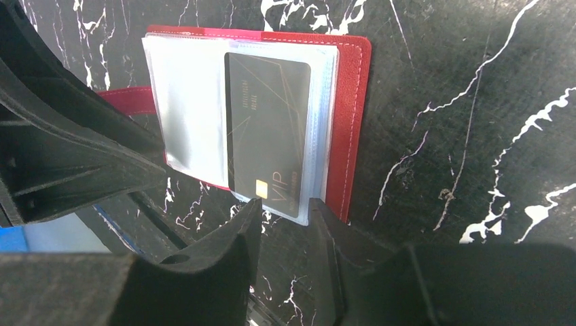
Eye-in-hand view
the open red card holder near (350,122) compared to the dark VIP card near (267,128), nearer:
The open red card holder
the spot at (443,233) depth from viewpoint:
0.137 meters
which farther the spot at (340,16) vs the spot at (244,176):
The spot at (244,176)
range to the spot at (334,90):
0.137 meters
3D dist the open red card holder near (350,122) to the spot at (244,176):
0.078 meters
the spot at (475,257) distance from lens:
0.033 meters
